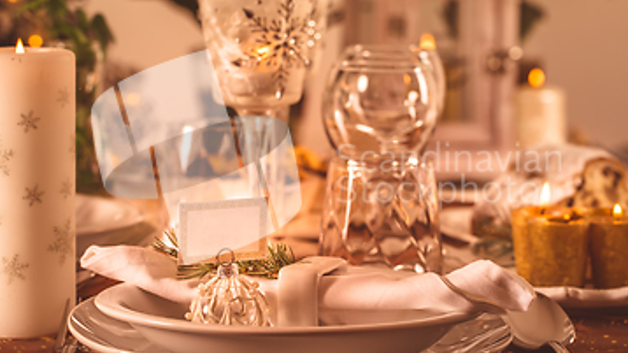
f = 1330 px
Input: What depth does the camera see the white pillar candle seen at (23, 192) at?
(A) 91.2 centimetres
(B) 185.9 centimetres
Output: A
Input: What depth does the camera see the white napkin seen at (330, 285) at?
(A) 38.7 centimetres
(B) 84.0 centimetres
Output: B
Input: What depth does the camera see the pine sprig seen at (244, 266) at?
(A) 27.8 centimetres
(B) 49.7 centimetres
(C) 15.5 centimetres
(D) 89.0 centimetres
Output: D
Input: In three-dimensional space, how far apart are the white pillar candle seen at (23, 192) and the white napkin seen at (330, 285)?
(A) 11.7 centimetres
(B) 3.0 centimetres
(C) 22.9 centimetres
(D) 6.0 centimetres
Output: C
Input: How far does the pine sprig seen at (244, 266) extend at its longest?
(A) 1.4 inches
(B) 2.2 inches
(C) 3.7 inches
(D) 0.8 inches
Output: C
